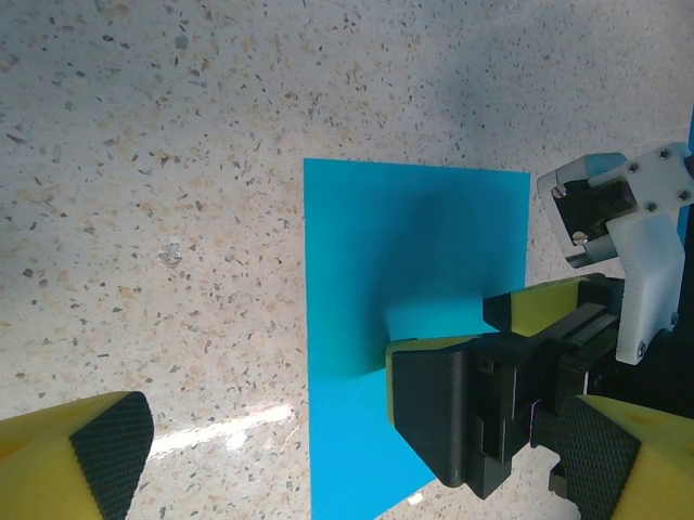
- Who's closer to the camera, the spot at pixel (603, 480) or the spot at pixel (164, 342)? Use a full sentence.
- For the spot at pixel (603, 480) versus the spot at pixel (164, 342), closer to the camera is the spot at pixel (603, 480).
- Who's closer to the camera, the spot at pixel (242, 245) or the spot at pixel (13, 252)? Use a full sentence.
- For the spot at pixel (242, 245) versus the spot at pixel (13, 252), closer to the camera is the spot at pixel (13, 252).
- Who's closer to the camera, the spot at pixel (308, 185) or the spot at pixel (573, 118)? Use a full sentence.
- For the spot at pixel (308, 185) versus the spot at pixel (573, 118), closer to the camera is the spot at pixel (308, 185).
